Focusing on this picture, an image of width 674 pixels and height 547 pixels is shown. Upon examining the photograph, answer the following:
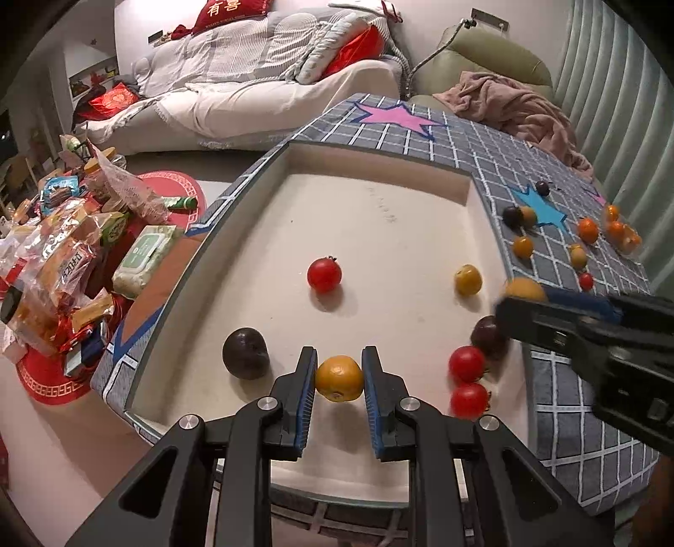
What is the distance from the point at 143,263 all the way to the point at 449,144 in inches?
22.04

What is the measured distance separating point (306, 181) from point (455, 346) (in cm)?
21.1

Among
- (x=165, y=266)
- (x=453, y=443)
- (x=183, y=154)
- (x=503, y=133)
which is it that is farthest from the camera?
(x=183, y=154)

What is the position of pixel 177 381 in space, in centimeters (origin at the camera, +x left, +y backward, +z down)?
(9.8, -12.8, 5.7)

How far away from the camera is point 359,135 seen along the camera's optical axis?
1.153 feet

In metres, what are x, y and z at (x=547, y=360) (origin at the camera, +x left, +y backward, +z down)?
(-0.166, -0.152, 0.058)

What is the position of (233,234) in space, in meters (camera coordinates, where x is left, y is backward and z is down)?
(0.081, -0.183, -0.041)

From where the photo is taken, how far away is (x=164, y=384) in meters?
0.120

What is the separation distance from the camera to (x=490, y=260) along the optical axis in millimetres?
185

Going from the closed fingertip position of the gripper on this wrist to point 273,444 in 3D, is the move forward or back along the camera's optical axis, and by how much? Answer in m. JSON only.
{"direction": "back", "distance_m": 0.066}

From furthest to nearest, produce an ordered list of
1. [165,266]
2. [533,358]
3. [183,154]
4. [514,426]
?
[183,154] > [165,266] > [533,358] > [514,426]

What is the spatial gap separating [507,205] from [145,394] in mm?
393

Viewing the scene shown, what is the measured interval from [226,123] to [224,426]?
1331mm

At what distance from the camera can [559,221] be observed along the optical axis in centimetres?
27.6

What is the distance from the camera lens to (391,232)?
0.703 feet

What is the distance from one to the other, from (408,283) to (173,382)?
0.171 m

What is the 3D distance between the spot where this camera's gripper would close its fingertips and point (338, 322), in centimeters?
3.3

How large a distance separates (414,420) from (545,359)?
0.537ft

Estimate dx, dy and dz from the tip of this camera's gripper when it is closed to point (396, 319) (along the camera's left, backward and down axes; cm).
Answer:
(-3.7, -3.5, -1.4)

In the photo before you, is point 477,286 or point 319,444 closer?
point 319,444

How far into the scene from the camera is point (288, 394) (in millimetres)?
85

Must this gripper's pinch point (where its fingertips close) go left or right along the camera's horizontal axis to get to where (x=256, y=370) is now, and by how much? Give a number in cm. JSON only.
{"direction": "left", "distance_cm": 4.2}

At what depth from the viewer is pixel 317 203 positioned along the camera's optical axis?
0.232m

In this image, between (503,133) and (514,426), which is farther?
(503,133)

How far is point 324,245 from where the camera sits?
0.200m

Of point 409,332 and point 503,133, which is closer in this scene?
point 409,332

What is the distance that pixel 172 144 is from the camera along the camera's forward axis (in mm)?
1138
